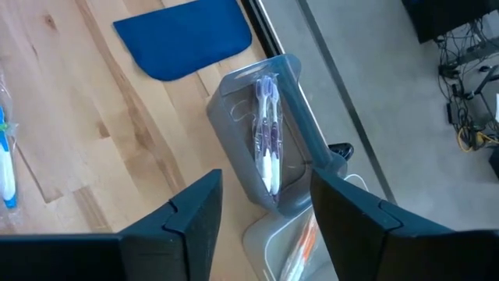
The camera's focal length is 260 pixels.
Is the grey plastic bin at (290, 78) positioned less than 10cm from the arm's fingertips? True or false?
false
